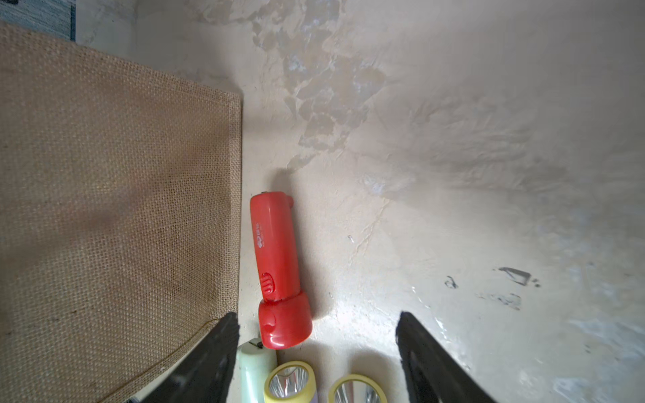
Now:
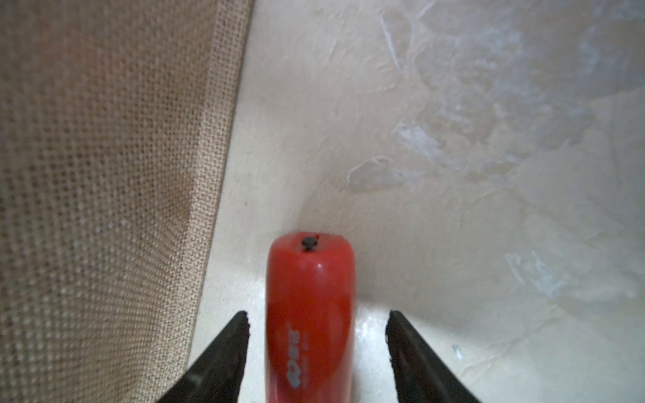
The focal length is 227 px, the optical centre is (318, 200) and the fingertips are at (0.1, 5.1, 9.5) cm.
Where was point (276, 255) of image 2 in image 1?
[251, 200]
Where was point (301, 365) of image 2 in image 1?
[261, 237]
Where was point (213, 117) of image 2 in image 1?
[234, 160]
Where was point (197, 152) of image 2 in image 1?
[229, 177]
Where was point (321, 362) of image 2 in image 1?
[268, 235]
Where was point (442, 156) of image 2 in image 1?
[318, 145]
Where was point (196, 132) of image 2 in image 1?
[228, 168]
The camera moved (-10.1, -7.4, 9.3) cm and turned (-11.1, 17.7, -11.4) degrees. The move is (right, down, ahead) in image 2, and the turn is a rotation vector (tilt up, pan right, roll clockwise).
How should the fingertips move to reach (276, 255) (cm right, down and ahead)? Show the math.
Same point in image 1: (251, 200)
Lens distortion: small
With the camera's turn undone = (251, 200) rotated by (11.1, -17.7, 11.4) degrees = (168, 128)
Shift in y = 128 - 255 = -127 px
Pixels from centre = 128 - 200 = -72 px
Depth = (focal length * move down - pixels from centre * move ahead) / shift = (227 * (-7.4) - (-72) * 9.3) / (-127) = (-1679.8 - (-669.6)) / (-127) = -1010.2 / (-127) = 8.0 cm
Right of the camera = (x - centre x) * depth / focal length = (276 - 318) * 8.0 / 227 = -1.5 cm
Down from the camera = (y - centre y) * depth / focal length = (255 - 200) * 8.0 / 227 = 1.9 cm
Offset = (right, down, depth) - fingertips = (-1.5, 1.9, 8.0) - (0.1, 5.1, 9.5) = (-1.6, -3.2, -1.5) cm
Would the fingertips close on that exact spot? no
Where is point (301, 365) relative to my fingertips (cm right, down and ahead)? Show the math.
Same point in image 1: (261, 237)
Lens distortion: small
With the camera's turn undone = (261, 237) rotated by (11.1, -17.7, 11.4) degrees = (176, 173)
Shift in y = 173 - 365 = -192 px
Pixels from centre = 173 - 200 = -27 px
Depth = (focal length * move down - pixels from centre * move ahead) / shift = (227 * (-7.4) - (-27) * 9.3) / (-192) = (-1679.8 - (-251.1)) / (-192) = -1428.7 / (-192) = 7.4 cm
Right of the camera ~ -0.6 cm
Down from the camera ~ 5.1 cm
Offset = (right, down, depth) - fingertips = (-0.6, 5.1, 7.4) - (0.1, 5.1, 9.5) = (-0.7, 0.0, -2.1) cm
Would the fingertips close on that exact spot? yes
